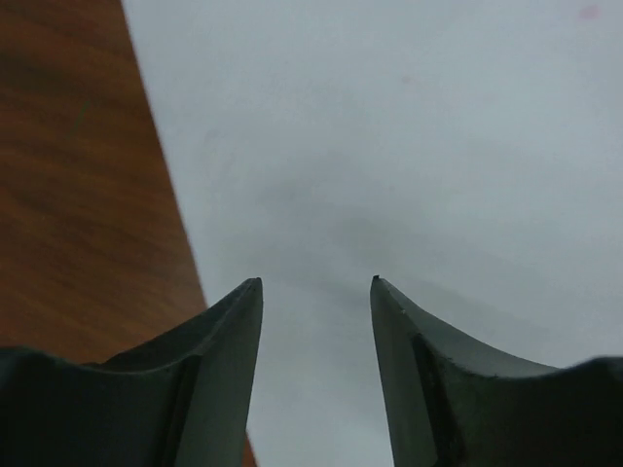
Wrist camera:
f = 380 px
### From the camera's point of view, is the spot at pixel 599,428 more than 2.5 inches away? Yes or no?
no

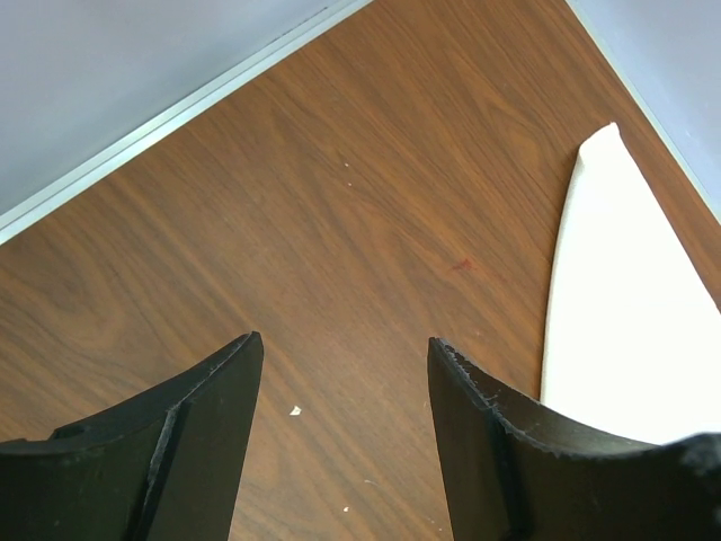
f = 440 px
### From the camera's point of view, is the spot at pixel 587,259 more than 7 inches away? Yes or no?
yes

